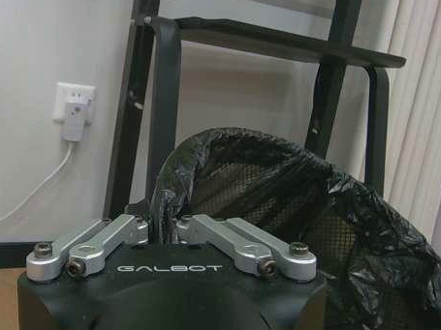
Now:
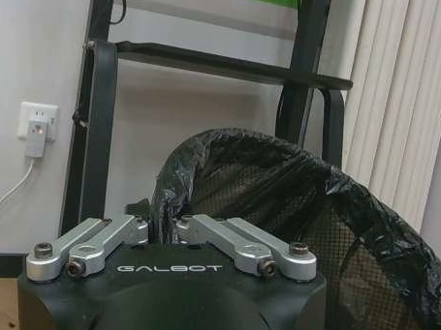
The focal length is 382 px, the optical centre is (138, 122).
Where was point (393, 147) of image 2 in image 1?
[421, 124]
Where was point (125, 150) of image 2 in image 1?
hidden
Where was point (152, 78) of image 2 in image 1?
[190, 57]
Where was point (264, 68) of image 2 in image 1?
[327, 45]
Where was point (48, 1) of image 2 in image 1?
out of view
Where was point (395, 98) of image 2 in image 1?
[427, 75]
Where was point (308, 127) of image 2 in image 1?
[341, 105]
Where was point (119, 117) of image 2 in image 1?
hidden
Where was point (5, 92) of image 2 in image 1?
[40, 73]
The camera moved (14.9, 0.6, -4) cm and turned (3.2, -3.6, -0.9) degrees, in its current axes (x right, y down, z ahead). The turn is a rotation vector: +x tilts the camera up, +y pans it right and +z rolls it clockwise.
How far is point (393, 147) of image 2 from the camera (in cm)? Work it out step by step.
In image 1: (421, 124)
Lens distortion: too large to triangulate
Depth by eye: about 100.1 cm
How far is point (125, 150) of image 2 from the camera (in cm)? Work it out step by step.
In image 1: hidden, so can't triangulate
Depth by eye: about 96.5 cm
